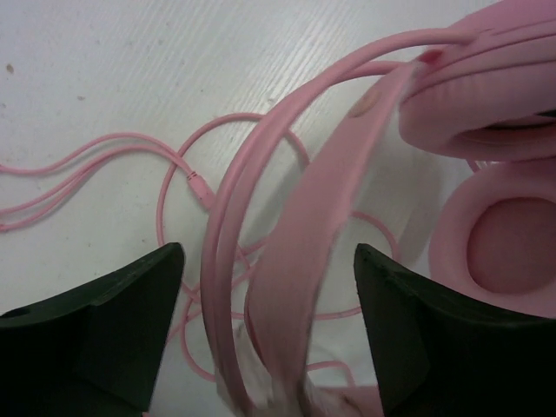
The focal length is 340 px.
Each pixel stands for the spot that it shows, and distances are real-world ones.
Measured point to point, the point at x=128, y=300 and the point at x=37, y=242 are 18.3 cm apart.
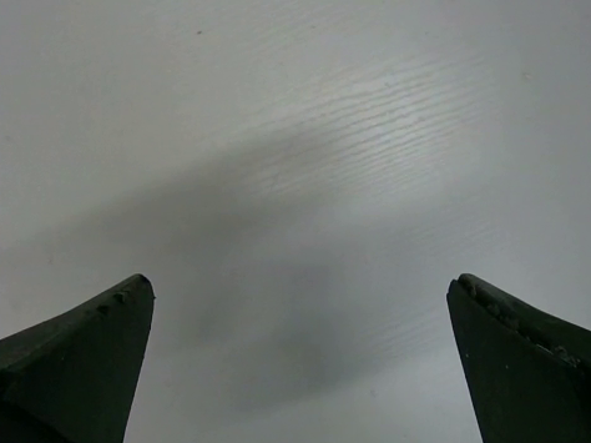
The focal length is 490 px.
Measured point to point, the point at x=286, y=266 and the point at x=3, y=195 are 15.9 cm apart.
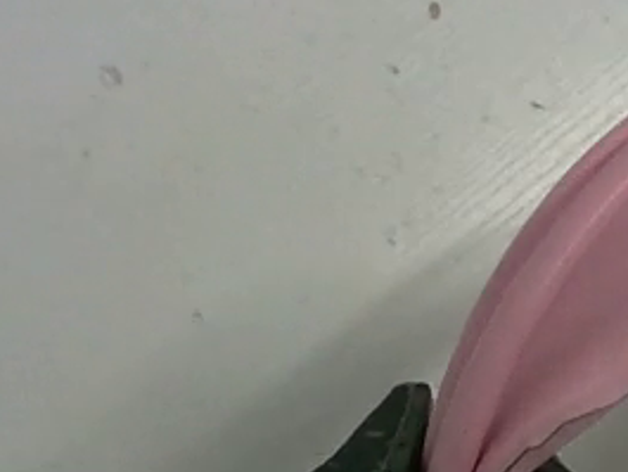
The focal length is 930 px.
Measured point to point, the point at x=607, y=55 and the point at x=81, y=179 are 17.8 cm apart.
